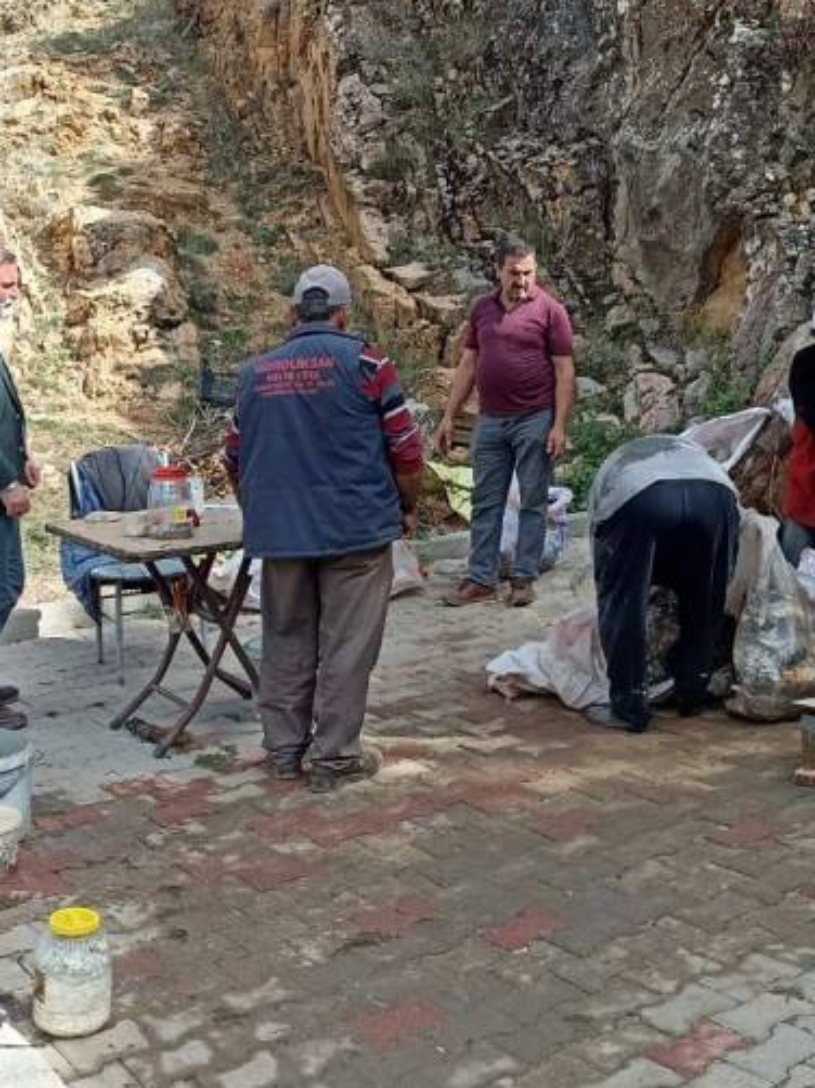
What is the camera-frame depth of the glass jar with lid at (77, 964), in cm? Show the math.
Edge pixels: (72, 905), (72, 1039)
Physical size parallel to the image plane ≈ 31.6 cm
Apparent size = 1039 - 905 = 134 px
Focal length ≈ 1470 px
Depth = focal length * physical size / apparent size = 1470 * 31.6 / 134 = 346.7 cm
